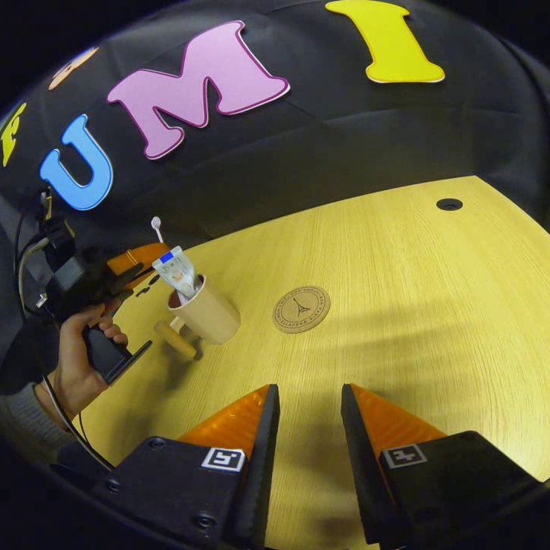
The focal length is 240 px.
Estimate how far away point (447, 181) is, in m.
0.467
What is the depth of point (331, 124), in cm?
40.0
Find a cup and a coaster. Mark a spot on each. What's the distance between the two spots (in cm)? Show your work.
Cup: at (209, 315), depth ≈ 34.1 cm
Coaster: at (301, 308), depth ≈ 35.6 cm
Gap in the image plane ≈ 13.7 cm
Depth gap = 35.6 − 34.1 = 1.5 cm
Distance = √(gap in the image plane² + depth gap²) = √(13.7² + 1.5²) = 13.8 cm
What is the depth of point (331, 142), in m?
0.439
